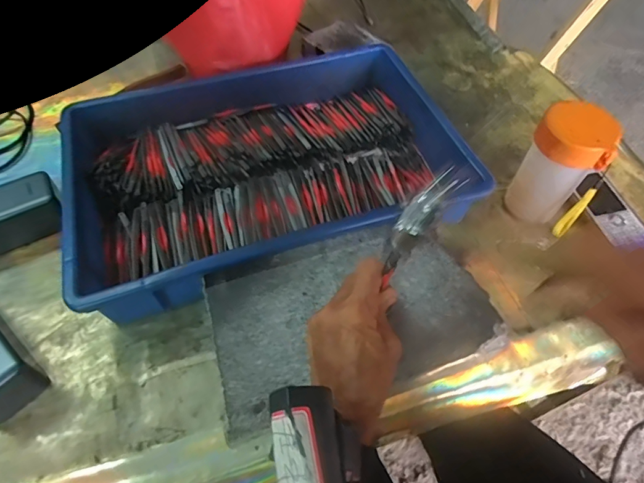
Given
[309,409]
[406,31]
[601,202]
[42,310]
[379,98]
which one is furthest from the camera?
[406,31]

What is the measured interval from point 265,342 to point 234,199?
18.5cm

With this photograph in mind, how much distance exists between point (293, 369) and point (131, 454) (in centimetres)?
15.8

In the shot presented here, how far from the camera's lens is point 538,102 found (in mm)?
622

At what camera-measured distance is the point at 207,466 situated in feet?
1.192

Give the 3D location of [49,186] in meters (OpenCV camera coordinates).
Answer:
(-0.299, -0.061, 0.463)

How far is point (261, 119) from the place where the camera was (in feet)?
1.821

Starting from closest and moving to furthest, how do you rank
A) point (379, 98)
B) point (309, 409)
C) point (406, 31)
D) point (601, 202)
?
point (309, 409) < point (601, 202) < point (379, 98) < point (406, 31)

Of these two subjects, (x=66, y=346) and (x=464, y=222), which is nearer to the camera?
(x=66, y=346)

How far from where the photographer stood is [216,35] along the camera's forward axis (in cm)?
53.0

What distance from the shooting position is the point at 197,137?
532 mm

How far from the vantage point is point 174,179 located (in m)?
0.490

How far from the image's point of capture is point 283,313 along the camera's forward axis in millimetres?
372

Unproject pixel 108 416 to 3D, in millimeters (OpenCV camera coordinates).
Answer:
(-187, 154, 370)

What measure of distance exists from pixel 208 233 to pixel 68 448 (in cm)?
22.7

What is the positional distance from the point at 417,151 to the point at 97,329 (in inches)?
16.58

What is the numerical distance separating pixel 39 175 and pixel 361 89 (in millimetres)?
422

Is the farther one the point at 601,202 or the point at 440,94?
the point at 440,94

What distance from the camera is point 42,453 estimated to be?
0.353 m

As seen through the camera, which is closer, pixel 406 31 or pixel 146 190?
pixel 146 190

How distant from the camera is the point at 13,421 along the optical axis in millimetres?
366

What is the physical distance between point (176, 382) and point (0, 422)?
0.145m

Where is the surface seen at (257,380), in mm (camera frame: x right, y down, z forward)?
(-52, 112, 340)
